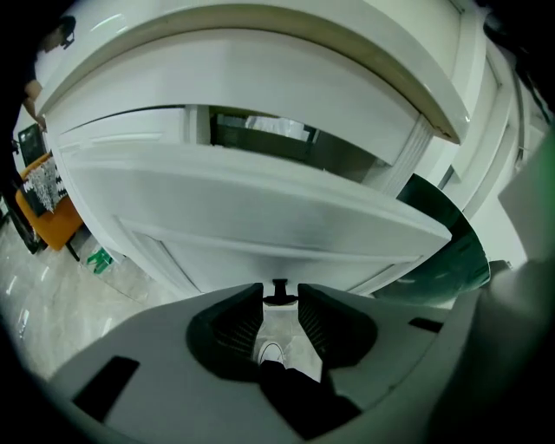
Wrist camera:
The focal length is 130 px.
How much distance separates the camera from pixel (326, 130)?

4.9 in

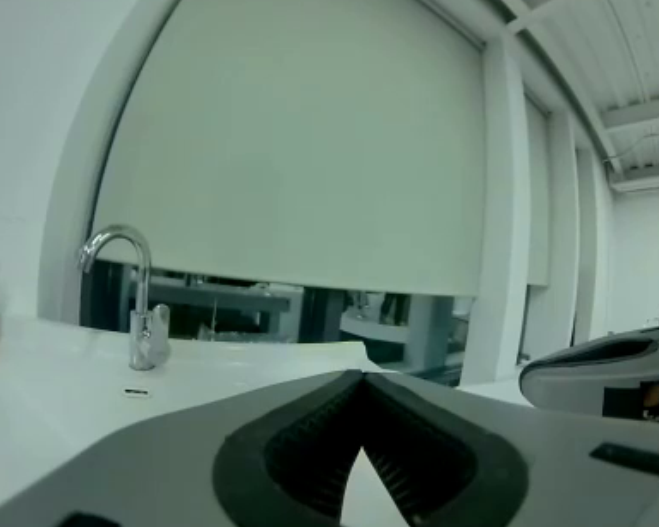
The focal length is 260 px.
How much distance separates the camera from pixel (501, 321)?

34.7 in

